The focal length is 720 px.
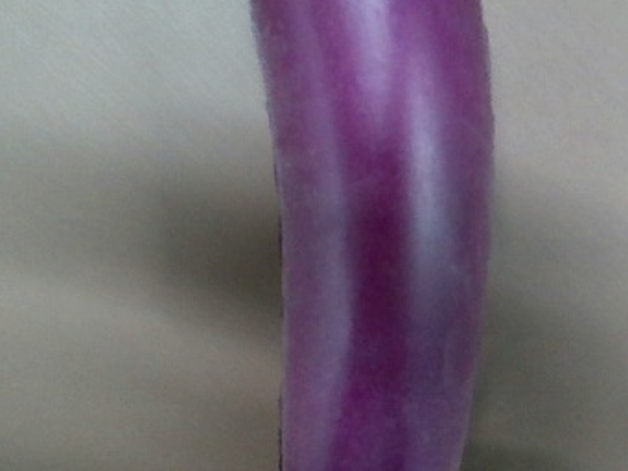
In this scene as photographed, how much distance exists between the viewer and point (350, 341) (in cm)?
12.0

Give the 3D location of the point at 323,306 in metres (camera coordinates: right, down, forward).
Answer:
(0.002, 0.012, 0.121)

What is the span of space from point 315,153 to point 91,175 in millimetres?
71

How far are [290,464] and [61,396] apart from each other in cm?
7.0

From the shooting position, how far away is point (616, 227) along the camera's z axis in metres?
0.172

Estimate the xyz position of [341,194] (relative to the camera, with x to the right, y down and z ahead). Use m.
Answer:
(0.005, -0.006, 0.114)

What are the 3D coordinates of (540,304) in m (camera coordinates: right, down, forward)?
(0.057, 0.017, 0.175)

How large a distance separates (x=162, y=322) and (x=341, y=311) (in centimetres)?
6.9

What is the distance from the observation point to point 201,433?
181 mm

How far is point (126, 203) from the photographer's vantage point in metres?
0.168

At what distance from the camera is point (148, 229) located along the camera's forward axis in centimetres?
17.0

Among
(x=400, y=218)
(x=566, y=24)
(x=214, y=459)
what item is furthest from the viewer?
(x=214, y=459)

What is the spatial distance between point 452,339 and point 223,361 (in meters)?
0.073

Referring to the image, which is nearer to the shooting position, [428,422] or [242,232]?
[428,422]

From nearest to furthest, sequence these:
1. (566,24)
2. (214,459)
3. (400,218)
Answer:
(400,218), (566,24), (214,459)

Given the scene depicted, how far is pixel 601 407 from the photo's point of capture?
18.2 centimetres

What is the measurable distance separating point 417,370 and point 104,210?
0.281ft

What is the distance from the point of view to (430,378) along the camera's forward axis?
0.121 metres

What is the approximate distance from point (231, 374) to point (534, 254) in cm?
8.1

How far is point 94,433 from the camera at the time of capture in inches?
7.09

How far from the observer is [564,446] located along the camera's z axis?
18.4cm

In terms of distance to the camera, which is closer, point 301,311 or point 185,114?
point 301,311

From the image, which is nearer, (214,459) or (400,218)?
(400,218)
